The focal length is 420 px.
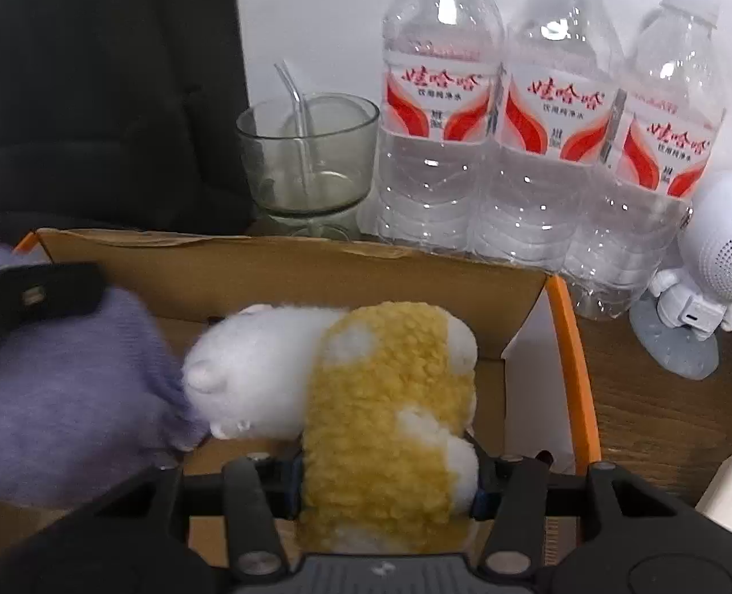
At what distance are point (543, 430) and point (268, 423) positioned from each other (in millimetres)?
108

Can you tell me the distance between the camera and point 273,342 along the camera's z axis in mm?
142

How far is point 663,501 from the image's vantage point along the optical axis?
61mm

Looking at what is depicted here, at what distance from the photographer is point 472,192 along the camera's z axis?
22.7 cm

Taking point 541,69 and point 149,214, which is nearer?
point 541,69

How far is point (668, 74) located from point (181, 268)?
0.275 meters

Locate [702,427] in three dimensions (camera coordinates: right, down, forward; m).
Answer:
(0.211, 0.077, 0.195)

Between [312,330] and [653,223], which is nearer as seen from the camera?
[312,330]

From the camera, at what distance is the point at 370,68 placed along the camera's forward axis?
9.61 inches

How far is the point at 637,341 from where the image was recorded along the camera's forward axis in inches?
9.69

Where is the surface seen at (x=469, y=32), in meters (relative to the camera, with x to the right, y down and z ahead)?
(0.049, -0.133, 0.176)

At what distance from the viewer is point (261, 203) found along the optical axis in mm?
248

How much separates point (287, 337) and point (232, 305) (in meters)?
0.099

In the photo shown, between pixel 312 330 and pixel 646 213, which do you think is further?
pixel 646 213

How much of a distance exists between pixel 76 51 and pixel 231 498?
224 millimetres

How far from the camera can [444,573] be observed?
0.050 metres

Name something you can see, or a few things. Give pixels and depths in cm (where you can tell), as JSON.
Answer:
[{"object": "purple knitted pouch", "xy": [42, 394]}, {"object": "white astronaut speaker", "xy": [720, 269], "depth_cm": 18.0}, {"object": "glass cup", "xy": [307, 154]}]

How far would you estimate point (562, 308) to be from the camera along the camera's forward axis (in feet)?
0.548
